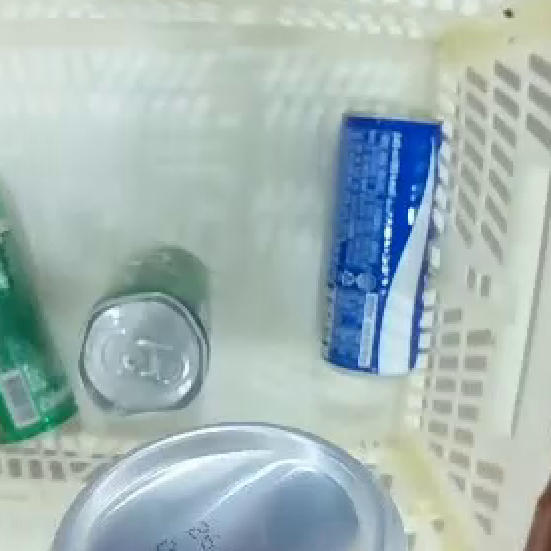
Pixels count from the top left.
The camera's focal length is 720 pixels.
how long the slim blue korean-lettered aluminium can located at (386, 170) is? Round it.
13 cm.
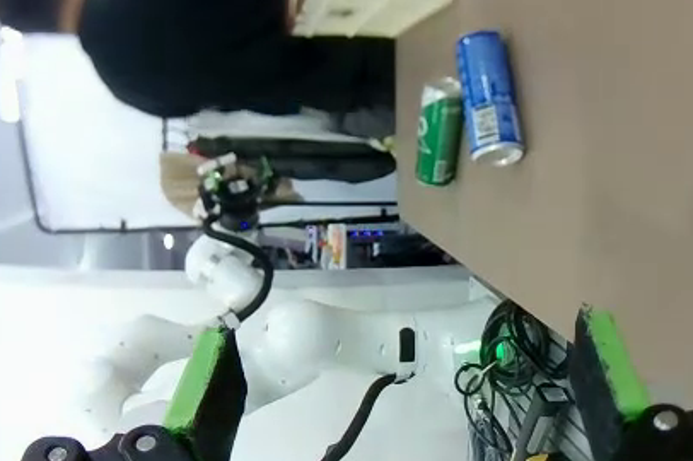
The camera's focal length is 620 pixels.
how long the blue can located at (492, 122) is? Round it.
14 cm.
